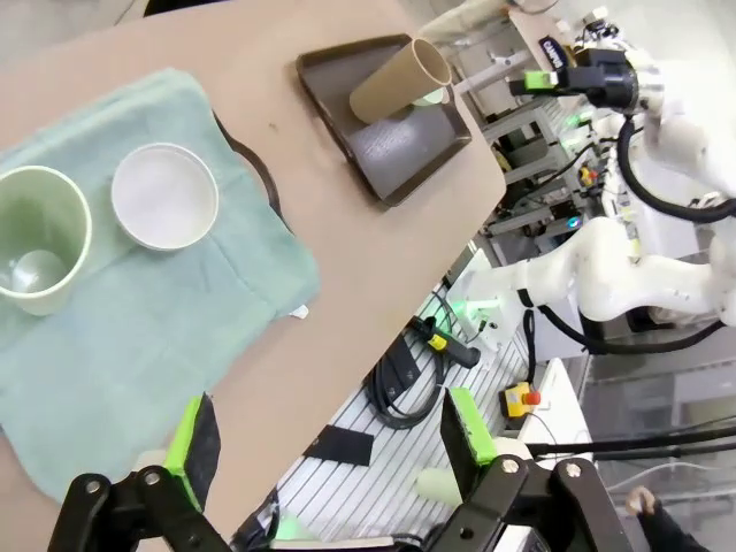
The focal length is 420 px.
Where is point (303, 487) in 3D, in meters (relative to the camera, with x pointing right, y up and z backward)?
(-0.092, -0.330, -0.624)

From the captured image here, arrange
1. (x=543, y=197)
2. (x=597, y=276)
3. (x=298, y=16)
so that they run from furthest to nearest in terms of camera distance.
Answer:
(x=543, y=197) → (x=597, y=276) → (x=298, y=16)

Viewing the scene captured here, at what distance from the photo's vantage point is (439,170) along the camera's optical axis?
80.5 cm

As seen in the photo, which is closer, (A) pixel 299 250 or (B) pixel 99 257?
(B) pixel 99 257

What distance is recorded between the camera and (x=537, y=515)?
95 millimetres

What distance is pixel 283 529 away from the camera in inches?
22.65

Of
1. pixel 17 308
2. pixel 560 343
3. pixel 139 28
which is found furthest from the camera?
pixel 560 343

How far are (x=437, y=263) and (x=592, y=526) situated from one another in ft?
2.198

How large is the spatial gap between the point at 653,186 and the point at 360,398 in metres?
2.418

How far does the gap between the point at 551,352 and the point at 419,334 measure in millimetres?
636

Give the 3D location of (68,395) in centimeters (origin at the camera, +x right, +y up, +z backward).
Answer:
(-27.2, -10.3, -31.6)

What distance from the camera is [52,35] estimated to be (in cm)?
98.7

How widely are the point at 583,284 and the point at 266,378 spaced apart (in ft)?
2.170

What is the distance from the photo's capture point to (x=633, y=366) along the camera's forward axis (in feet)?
10.498

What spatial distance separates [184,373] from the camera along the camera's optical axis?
393 mm

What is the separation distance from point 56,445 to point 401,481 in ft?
2.125

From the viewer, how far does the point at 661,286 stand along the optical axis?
0.651m

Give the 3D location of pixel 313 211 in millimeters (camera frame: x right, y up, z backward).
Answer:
(-63, 103, -569)

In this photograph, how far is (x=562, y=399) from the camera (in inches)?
46.05

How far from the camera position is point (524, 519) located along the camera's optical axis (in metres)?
0.097

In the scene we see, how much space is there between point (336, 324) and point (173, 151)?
303 millimetres

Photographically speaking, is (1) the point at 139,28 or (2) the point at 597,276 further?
(2) the point at 597,276

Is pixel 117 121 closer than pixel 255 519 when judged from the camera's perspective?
Yes
